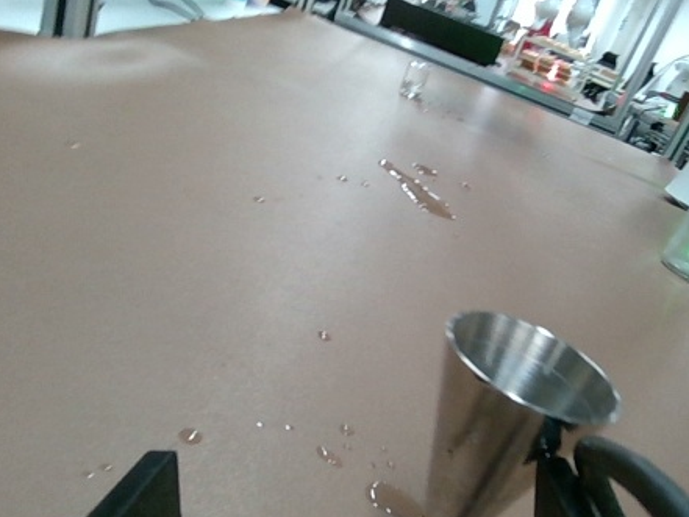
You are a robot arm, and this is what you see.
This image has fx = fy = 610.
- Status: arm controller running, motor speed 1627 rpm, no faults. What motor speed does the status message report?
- The reported motor speed is 1627 rpm.
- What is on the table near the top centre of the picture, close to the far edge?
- A small clear glass or jar
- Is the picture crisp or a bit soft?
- It is a bit soft and grainy, especially in the background.
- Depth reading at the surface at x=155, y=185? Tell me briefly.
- 45.3 cm.
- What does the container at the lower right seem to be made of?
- Shiny metal, probably steel
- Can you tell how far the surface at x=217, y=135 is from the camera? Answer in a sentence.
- I'd say 59.7 cm.
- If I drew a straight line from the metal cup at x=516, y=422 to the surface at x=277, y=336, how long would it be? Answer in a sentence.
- My estimate is 20.4 cm.
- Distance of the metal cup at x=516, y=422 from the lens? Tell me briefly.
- Looks like 14.8 cm.
